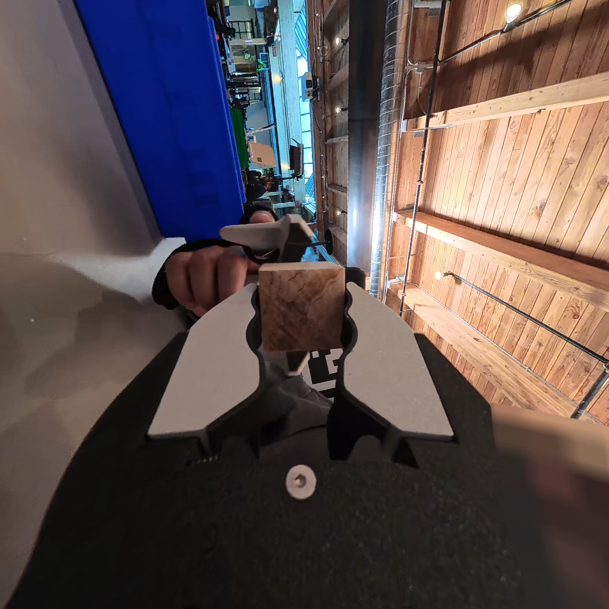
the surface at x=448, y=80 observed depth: 3.19 m
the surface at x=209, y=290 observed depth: 0.22 m
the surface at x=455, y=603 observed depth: 0.04 m
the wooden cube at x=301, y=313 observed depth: 0.12 m
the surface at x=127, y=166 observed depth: 0.25 m
